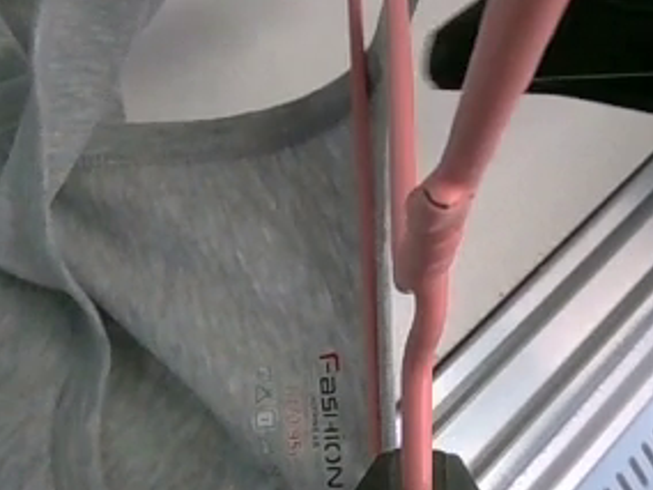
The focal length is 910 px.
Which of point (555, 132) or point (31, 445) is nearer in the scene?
point (31, 445)

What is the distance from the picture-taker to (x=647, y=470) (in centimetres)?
42.6

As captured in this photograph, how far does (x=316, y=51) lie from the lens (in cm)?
37.8

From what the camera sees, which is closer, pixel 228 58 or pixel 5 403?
pixel 5 403

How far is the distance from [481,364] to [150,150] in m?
0.18

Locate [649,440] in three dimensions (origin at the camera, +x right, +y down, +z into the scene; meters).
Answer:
(0.161, 0.097, 0.430)

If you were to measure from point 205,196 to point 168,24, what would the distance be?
9.9cm

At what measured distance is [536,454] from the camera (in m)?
0.40

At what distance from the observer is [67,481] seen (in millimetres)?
272

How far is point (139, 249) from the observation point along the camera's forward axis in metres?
0.28

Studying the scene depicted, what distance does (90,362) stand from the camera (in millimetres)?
279

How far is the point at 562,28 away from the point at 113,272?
157 millimetres

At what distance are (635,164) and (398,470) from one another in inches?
14.27

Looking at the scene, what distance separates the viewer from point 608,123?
444mm

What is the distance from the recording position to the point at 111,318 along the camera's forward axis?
28.2 cm

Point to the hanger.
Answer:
(481, 83)

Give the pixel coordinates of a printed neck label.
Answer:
[313, 422]

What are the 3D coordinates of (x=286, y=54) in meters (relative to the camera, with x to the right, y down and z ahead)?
(-0.015, -0.074, 0.373)
